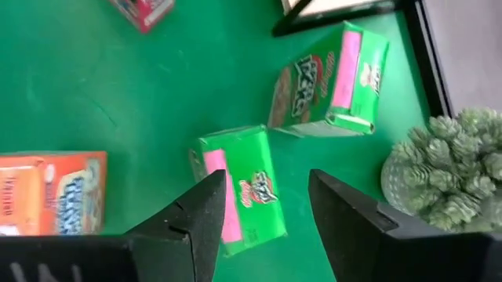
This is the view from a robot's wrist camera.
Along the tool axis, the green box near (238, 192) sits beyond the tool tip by 1 in.
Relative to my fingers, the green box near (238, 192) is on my left.
